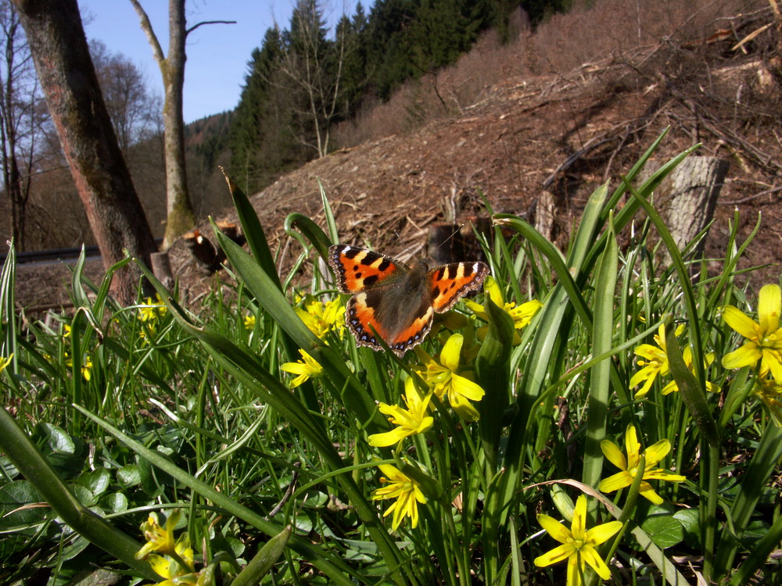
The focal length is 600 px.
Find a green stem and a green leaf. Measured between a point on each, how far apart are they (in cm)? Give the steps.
Green stem: at (711, 512), depth ~ 17.9 cm
Green leaf: at (494, 376), depth ~ 16.6 cm
Gap across the image ~ 7.9 cm
Depth gap = 17.9 - 16.6 = 1.3 cm
Straight-line distance = sqrt(gap across the image**2 + depth gap**2) = sqrt(7.9**2 + 1.3**2) = 8.0 cm
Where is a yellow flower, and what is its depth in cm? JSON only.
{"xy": [633, 465], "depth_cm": 17.0}
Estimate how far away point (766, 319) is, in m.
0.159
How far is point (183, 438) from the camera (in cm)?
26.3
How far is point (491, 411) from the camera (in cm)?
17.3
